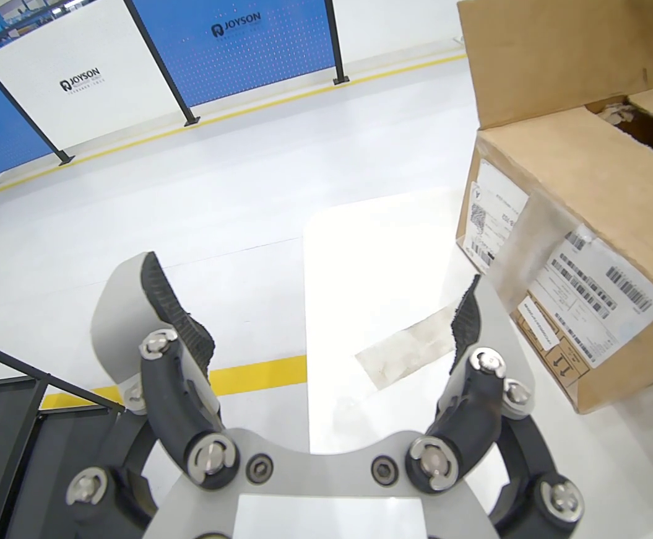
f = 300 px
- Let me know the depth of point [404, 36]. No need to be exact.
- 2.3 m.
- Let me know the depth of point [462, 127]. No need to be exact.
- 1.8 m.
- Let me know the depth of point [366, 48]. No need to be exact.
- 2.3 m.
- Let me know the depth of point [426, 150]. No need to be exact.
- 1.7 m.
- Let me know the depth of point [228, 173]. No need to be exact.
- 1.9 m.
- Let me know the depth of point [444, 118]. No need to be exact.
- 1.9 m.
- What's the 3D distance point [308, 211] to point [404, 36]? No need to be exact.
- 1.9 m.
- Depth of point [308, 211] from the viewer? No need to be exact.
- 1.5 m.
